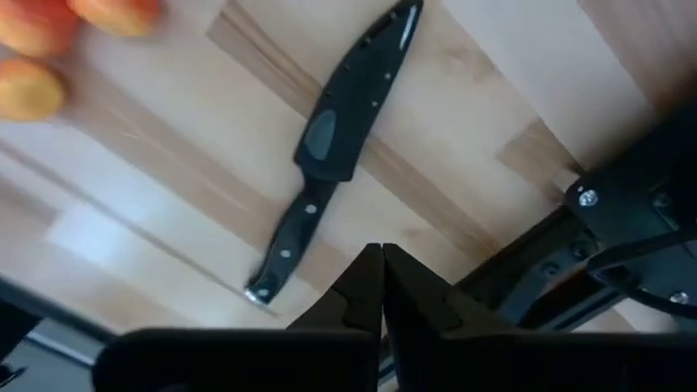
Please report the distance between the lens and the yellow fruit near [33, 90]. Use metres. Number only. 0.167
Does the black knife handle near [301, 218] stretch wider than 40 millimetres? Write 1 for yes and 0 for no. 0
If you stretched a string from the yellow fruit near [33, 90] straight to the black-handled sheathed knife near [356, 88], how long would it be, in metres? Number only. 0.153
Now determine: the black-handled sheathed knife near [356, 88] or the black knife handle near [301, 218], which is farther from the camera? black knife handle
